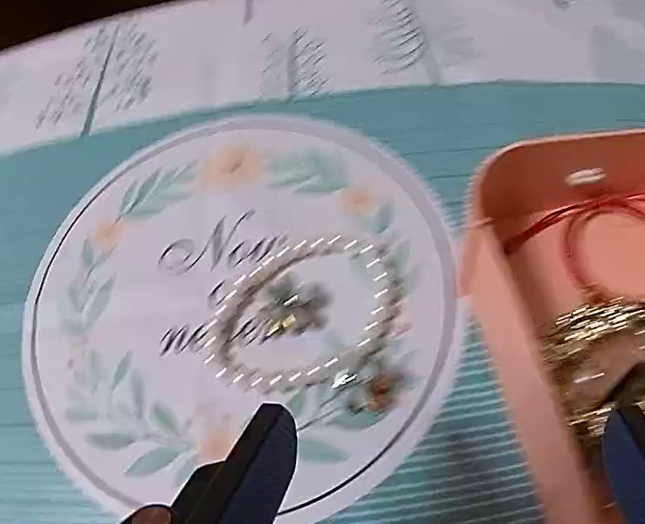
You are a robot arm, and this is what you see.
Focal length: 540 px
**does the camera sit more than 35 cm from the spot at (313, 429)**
no

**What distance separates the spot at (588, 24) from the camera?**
Depth: 32.0 cm.

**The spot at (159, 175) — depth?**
About 27.0 cm from the camera.

